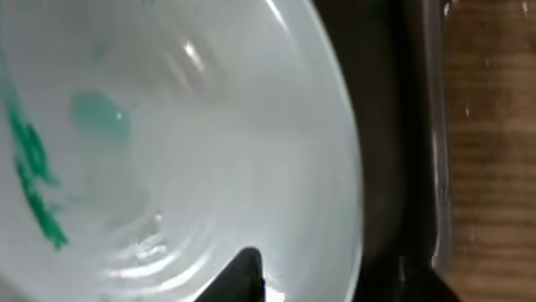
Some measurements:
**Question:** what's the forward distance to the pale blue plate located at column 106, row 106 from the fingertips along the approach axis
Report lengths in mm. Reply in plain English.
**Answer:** About 58 mm along the axis.

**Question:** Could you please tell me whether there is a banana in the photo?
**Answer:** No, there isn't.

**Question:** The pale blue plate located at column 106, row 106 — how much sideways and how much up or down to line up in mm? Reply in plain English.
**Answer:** Move 66 mm to the left and 6 mm up to align with the pale blue plate located at column 106, row 106.

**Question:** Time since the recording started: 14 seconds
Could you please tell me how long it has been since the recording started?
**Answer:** It has been 14 seconds since the recording started.

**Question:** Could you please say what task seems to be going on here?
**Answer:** It looks like a white dish with green smears is being handled, perhaps to be cleaned.

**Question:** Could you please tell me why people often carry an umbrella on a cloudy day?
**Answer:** People often carry one so they can stay dry if it starts to rain.

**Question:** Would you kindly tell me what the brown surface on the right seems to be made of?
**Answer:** It seems to be made of wood, or something with a wood-grain look.

